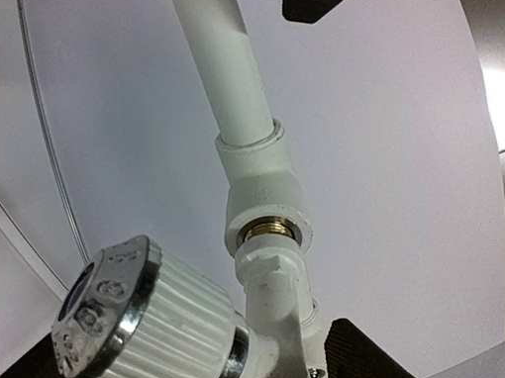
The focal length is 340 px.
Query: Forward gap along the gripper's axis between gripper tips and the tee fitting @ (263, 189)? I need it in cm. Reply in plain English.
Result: Counting only the direction the gripper points, the tee fitting @ (263, 189) is ahead of the jaw tips by 6.4 cm.
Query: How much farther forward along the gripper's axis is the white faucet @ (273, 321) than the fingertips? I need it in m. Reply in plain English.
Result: The fingertips would come level with the white faucet @ (273, 321) after a forward move of 0.005 m.
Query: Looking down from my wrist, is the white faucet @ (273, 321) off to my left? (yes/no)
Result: No
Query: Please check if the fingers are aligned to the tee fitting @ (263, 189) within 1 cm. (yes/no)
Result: No
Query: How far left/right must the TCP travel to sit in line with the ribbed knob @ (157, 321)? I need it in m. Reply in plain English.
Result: Compared with the fingertips, the ribbed knob @ (157, 321) sits off to the side by 0.011 m left.
